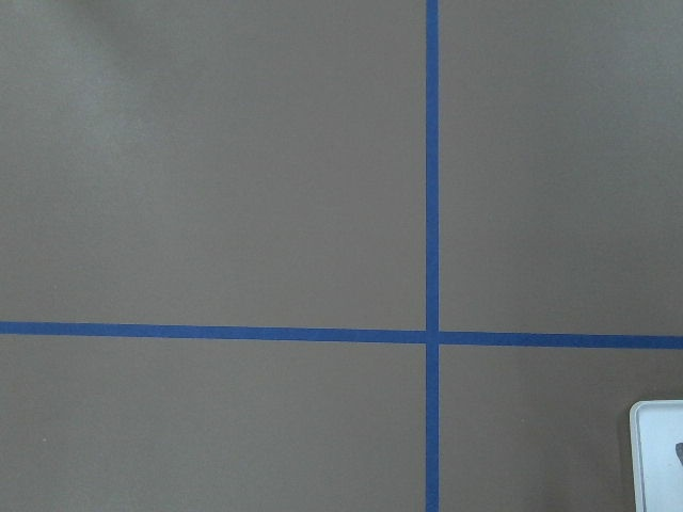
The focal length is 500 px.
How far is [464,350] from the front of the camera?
0.389m

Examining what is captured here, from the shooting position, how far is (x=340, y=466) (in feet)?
1.263

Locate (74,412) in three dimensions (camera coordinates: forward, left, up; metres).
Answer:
(0.401, 0.217, -0.124)

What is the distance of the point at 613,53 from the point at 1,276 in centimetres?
54.1

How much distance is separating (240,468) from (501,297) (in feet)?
0.804

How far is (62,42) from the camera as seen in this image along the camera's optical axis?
1.428 feet

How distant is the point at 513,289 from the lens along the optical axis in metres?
0.391

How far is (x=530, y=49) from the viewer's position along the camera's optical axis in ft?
1.347

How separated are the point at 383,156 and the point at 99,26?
0.907 feet

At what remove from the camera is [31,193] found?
1.385 feet

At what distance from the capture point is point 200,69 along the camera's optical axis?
1.395ft

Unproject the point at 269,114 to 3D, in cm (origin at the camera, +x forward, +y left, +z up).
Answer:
(41.7, 6.1, 12.1)

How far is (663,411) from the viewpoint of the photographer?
0.373 metres

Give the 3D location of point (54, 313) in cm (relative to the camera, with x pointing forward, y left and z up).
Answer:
(41.0, 23.8, -4.5)

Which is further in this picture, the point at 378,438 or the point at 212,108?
the point at 212,108

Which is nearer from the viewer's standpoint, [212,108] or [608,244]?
[608,244]

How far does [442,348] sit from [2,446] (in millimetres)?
365

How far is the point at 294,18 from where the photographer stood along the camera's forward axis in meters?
0.425

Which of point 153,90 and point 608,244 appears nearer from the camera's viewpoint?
point 608,244

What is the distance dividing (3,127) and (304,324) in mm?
315
